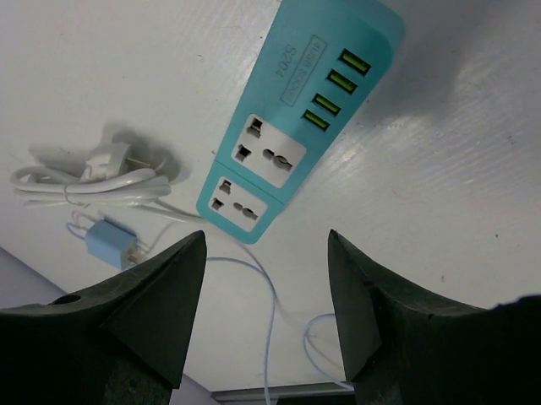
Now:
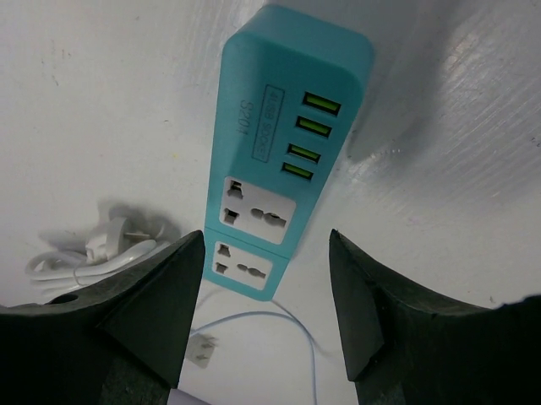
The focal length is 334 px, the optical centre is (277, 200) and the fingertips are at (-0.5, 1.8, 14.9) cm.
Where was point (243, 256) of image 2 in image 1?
[242, 194]
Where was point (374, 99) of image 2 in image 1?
[392, 75]
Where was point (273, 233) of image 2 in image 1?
[277, 176]
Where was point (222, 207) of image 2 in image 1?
[238, 142]
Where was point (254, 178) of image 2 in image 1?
[276, 120]
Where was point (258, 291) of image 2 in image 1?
[245, 232]
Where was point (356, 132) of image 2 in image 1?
[369, 99]
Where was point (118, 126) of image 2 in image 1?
[150, 50]
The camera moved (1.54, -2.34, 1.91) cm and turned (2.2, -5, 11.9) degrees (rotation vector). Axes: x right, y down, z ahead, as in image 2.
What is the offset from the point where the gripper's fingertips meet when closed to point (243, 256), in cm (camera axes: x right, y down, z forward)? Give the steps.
Match in image 1: (242, 194)
Lens distortion: small
With the camera's turn undone = (242, 194) rotated by (-2.2, 5, -11.9) degrees = (272, 211)
Shift in y = 211 − 256 = -45 px
Pixels from centre = 211 − 200 = 11 px
Depth = (focal length × move down − pixels from centre × move ahead) / shift = (334 × (-2.34) − 11 × 1.91) / (-45) = (-781.56 − 21.01) / (-45) = -802.57 / (-45) = 17.8 cm
Right of the camera = (x − centre x) × depth / focal length = (243 − 277) × 17.8 / 334 = -1.8 cm
Down from the camera = (y − centre y) × depth / focal length = (256 − 200) × 17.8 / 334 = 3.0 cm
Offset = (right, down, depth) − fingertips = (-1.8, 3.0, 17.8) − (-0.5, 1.8, 14.9) = (-1.3, 1.2, 2.9) cm
Would closing now pinch that exact spot? no
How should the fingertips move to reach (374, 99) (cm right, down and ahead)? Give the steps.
Match in image 1: (392, 75)
Lens distortion: small
With the camera's turn undone = (392, 75) rotated by (-2.2, 5, -11.9) degrees = (396, 61)
Shift in y = 61 − 99 = -38 px
Pixels from centre = 61 − 200 = -139 px
Depth = (focal length × move down − pixels from centre × move ahead) / shift = (334 × (-2.34) − (-139) × 1.91) / (-38) = (-781.56 − (-265.49)) / (-38) = -516.07 / (-38) = 13.6 cm
Right of the camera = (x − centre x) × depth / focal length = (374 − 277) × 13.6 / 334 = 3.9 cm
Down from the camera = (y − centre y) × depth / focal length = (99 − 200) × 13.6 / 334 = -4.1 cm
Offset = (right, down, depth) − fingertips = (3.9, -4.1, 13.6) − (-0.5, 1.8, 14.9) = (4.4, -5.9, -1.3) cm
Would closing now pinch that exact spot? no
